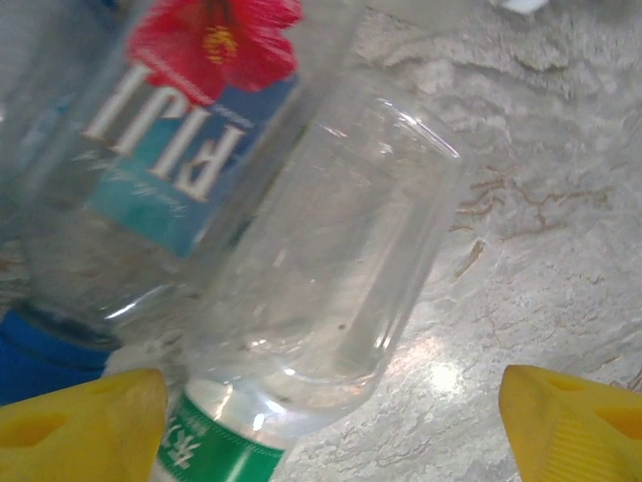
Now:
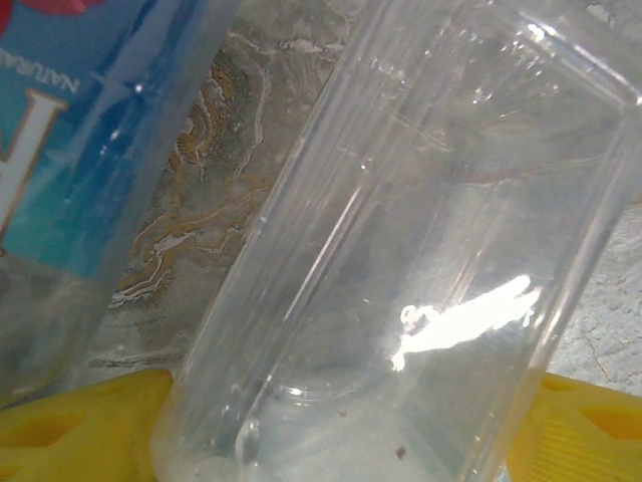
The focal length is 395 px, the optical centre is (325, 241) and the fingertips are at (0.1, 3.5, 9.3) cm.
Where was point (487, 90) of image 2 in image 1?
[390, 146]
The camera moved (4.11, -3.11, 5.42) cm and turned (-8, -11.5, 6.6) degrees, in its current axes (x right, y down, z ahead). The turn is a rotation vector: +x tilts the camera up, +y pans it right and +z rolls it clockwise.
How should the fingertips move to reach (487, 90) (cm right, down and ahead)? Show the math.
Same point in image 1: (390, 146)
Lens distortion: small
Without the rotation = (390, 146) rotated by (8, 11.5, -6.6) degrees = (464, 66)
Shift in y = 66 − 90 = -24 px
Pixels from centre = 66 − 241 = -175 px
Depth = (focal length × move down − pixels from centre × move ahead) ÷ shift = (395 × (-3.11) − (-175) × 5.42) ÷ (-24) = (-1228.45 − (-948.5)) ÷ (-24) = -279.95 ÷ (-24) = 11.7 cm
Right of the camera = (x − centre x) × depth ÷ focal length = (487 − 325) × 11.7 ÷ 395 = 4.8 cm
Down from the camera = (y − centre y) × depth ÷ focal length = (90 − 241) × 11.7 ÷ 395 = -4.5 cm
Offset = (right, down, depth) − fingertips = (4.8, -4.5, 11.7) − (0.1, 3.5, 9.3) = (4.7, -8.0, 2.4) cm
Between the fingers? no
